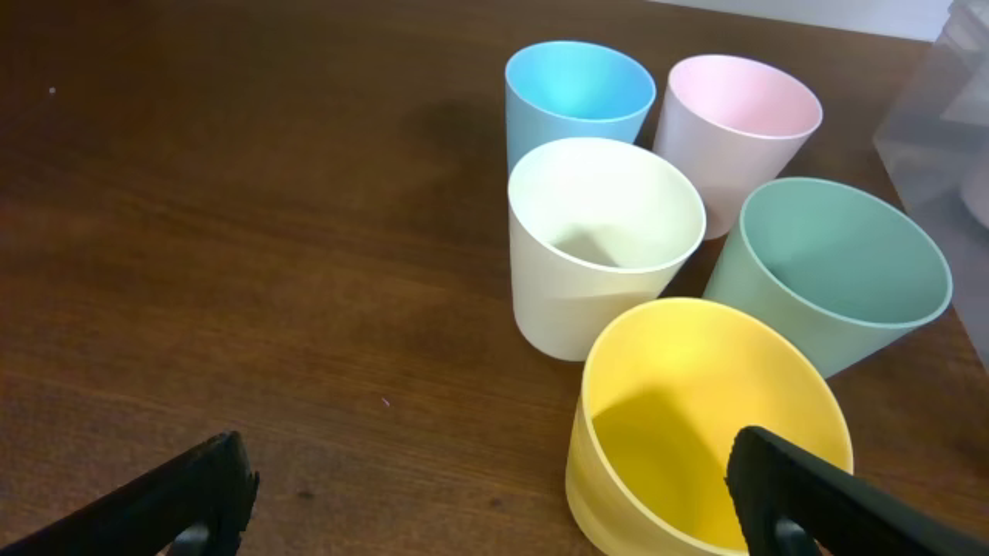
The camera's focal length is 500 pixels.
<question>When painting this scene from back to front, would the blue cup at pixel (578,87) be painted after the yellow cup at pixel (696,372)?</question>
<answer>no</answer>
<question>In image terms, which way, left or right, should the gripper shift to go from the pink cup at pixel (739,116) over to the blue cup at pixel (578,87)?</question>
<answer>left</answer>
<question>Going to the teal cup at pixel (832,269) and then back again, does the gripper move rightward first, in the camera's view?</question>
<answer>yes</answer>
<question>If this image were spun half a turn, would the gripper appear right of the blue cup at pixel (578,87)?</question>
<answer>yes</answer>
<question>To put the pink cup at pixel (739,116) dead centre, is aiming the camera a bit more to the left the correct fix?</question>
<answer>no</answer>
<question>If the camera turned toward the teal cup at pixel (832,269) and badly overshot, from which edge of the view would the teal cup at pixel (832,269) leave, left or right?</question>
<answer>left</answer>
